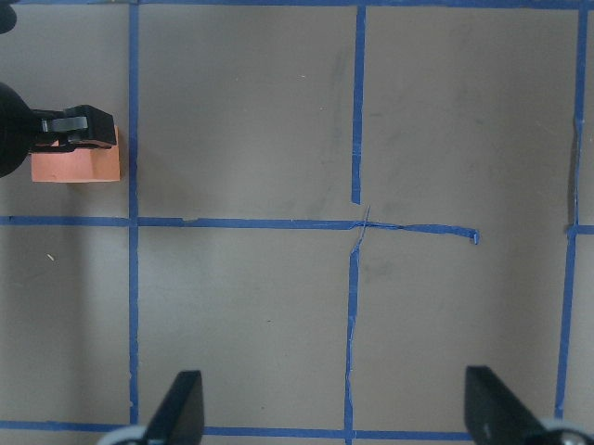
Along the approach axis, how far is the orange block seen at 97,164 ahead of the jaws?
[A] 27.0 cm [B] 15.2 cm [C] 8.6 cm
A
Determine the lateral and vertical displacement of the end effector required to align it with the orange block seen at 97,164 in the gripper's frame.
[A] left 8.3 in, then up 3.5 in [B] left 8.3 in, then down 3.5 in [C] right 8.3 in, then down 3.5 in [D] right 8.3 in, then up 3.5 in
A
